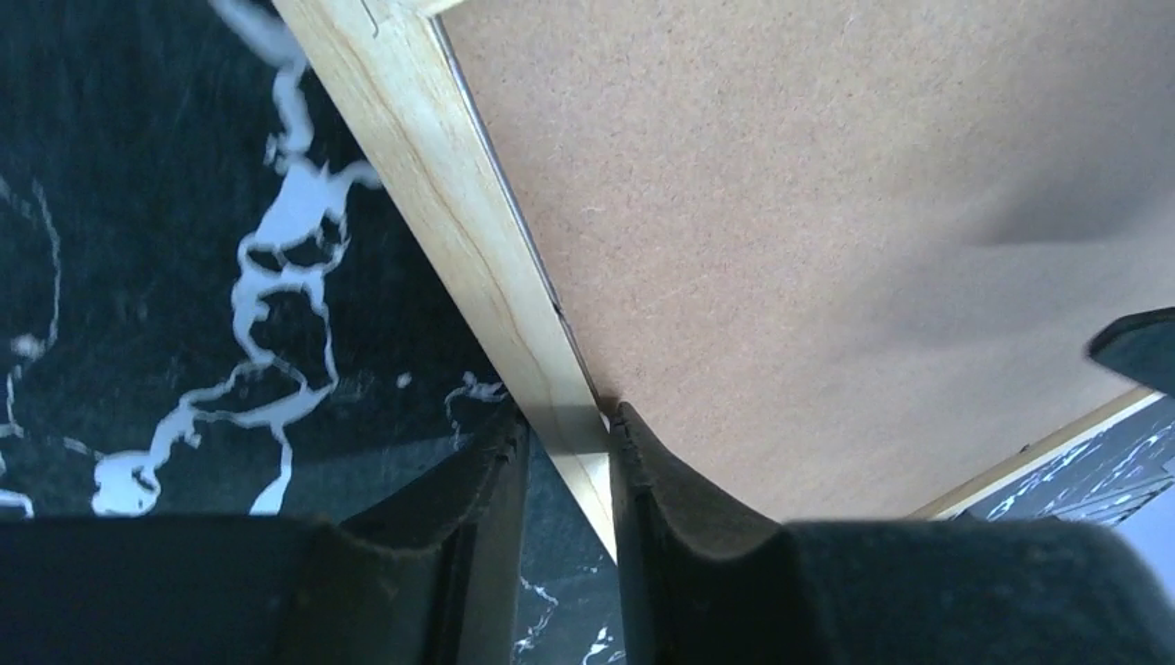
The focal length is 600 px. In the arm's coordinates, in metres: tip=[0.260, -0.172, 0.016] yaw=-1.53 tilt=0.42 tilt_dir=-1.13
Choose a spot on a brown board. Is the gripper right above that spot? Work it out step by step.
Brown board: at (845, 187)
Where the gripper would land: (567, 409)
Error right in the image ≈ 0.067 m
Error up in the image ≈ 0.049 m
Image right, in the arm's axes = (cos(yaw), sin(yaw)) = (cos(-1.53), sin(-1.53)) = (0.041, -0.999)
Image up, in the arm's axes = (-sin(yaw), cos(yaw)) = (0.999, 0.041)
Move = error right * image right + error up * image up = 0.067 * (0.041, -0.999) + 0.049 * (0.999, 0.041) = (0.052, -0.065) m
Goal = tip + move = (0.260, -0.172) + (0.052, -0.065) = (0.312, -0.237) m
Distance to move = sqrt(0.052^2 + (-0.065)^2) = 0.083 m
Lined up (within 0.02 m)? 0.083 >= 0.02, so no
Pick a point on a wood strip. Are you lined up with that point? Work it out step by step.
Wood strip: at (377, 54)
Where the gripper would land: (567, 409)
Error right in the image ≈ -0.029 m
Error up in the image ≈ 0.087 m
Image right, in the arm's axes = (cos(yaw), sin(yaw)) = (cos(-1.53), sin(-1.53)) = (0.041, -0.999)
Image up, in the arm's axes = (-sin(yaw), cos(yaw)) = (0.999, 0.041)
Move = error right * image right + error up * image up = -0.029 * (0.041, -0.999) + 0.087 * (0.999, 0.041) = (0.086, 0.033) m
Goal = tip + move = (0.260, -0.172) + (0.086, 0.033) = (0.346, -0.139) m
Distance to move = sqrt(0.086^2 + 0.033^2) = 0.092 m
Lined up (within 0.02 m)? 0.092 >= 0.02, so no
